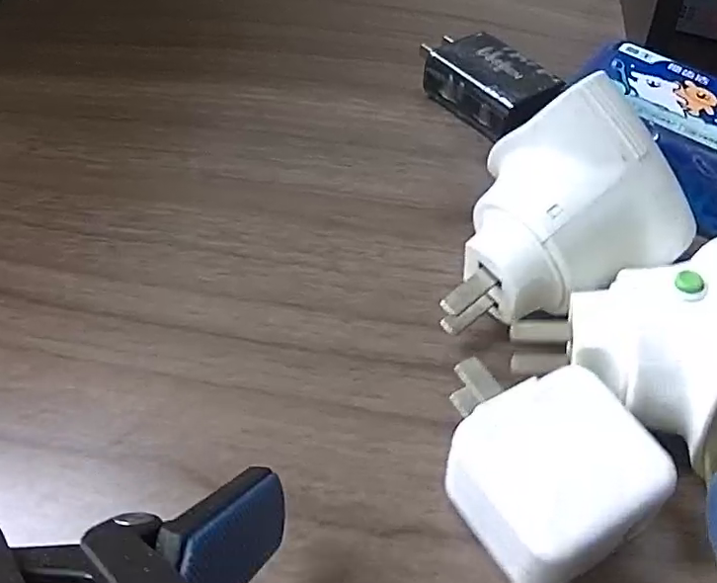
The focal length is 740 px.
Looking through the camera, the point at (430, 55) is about 27.3 cm away.
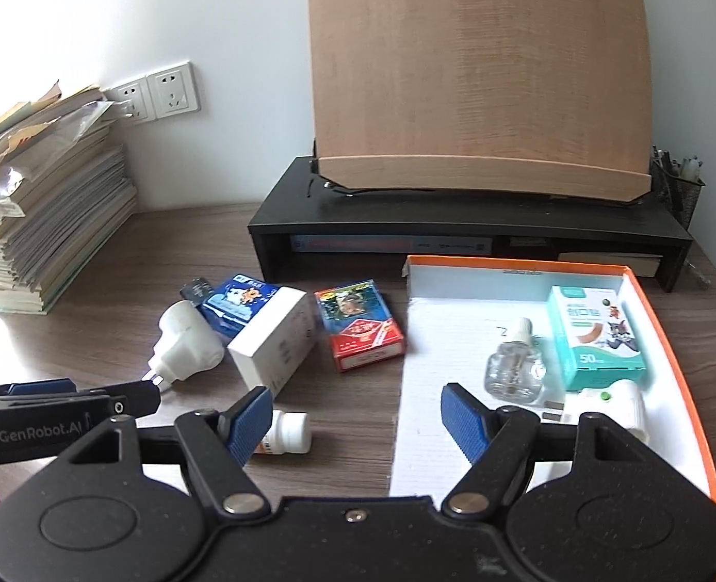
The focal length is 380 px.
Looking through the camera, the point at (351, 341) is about 32.2 cm away.
